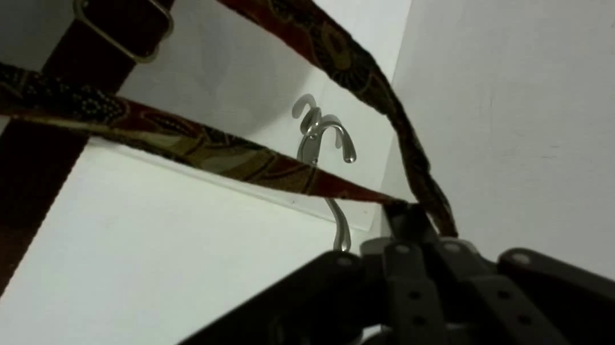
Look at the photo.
Camera-to-spot at pixel (253, 191) range? Tell me briefly.
Answer: Looks like 30.1 cm.
How much distance lies between the spot at pixel (92, 271) and the spot at pixel (71, 245), point to point? Answer in a sentence.
Answer: The distance is about 1.9 cm.
The spot at pixel (71, 245) nearer to the lens than the spot at pixel (186, 262)?
Answer: Yes
How far away from the viewer does the spot at pixel (291, 150) sit? Tell me briefly.
Answer: Estimated at 30.8 cm.
how far away is the spot at pixel (92, 271) from the camera in this shot
Answer in a sentence.
Answer: The spot at pixel (92, 271) sits about 22.6 cm away.
Guess how far the spot at pixel (596, 54) is from the lens. Answer in a sentence.
Answer: I'd say 32.6 cm.
